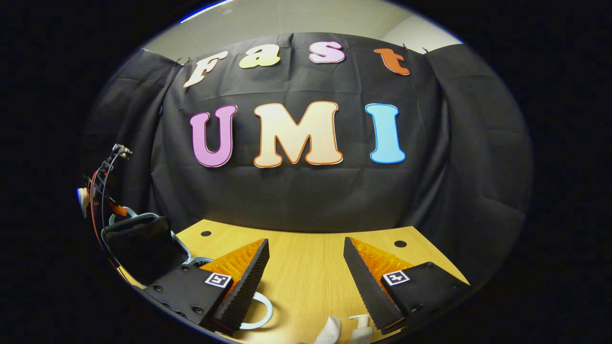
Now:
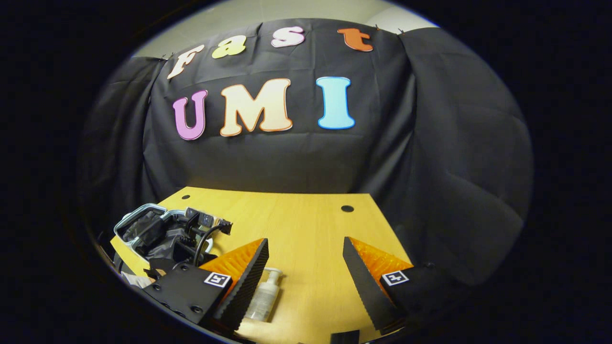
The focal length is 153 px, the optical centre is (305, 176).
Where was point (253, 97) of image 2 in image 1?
[296, 121]
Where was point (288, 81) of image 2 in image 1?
[335, 105]
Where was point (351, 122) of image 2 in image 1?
[402, 156]
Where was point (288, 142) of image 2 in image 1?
[337, 178]
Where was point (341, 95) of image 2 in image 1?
[391, 125]
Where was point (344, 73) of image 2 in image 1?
[390, 100]
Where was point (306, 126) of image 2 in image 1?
[357, 160]
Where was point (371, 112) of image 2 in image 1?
[418, 144]
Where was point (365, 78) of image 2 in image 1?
[410, 106]
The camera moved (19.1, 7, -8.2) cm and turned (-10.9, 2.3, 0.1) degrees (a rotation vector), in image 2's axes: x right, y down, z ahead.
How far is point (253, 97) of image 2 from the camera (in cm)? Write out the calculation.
In image 1: (296, 121)
Lens distortion: too large to triangulate
Depth ≈ 62.4 cm
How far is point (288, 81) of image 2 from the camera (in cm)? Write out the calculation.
In image 1: (335, 105)
Lens distortion: too large to triangulate
Depth ≈ 59.8 cm
